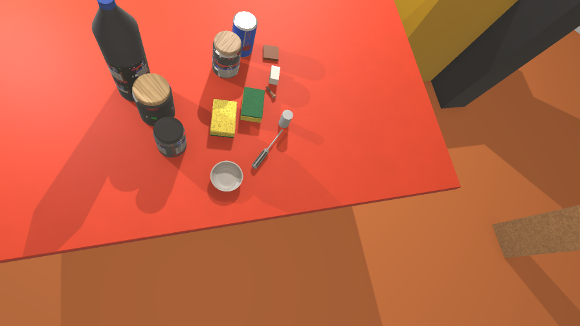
**From the camera's viewpoint, is the sponge at 223,118 closer in than the spot at pixel 408,265?**
Yes

**What depth would a depth sensor at the camera report for the spot at pixel 387,310? In meters, please. Leave out the unit.**
1.795

**What's the range from the camera to the jar at 153,97? In meters, please. Leave out the unit.**
0.789

**How much distance lies between the spot at pixel 218,70 and the spot at pixel 281,241, point to point? In meters, please. Leave out the unit.**
1.084

**Okay, the spot at pixel 133,67 versus the spot at pixel 218,70: which one's closer to the camera?**
spot at pixel 133,67

**Quick one: the spot at pixel 228,35 nearer the lens than the spot at pixel 281,241?**
Yes

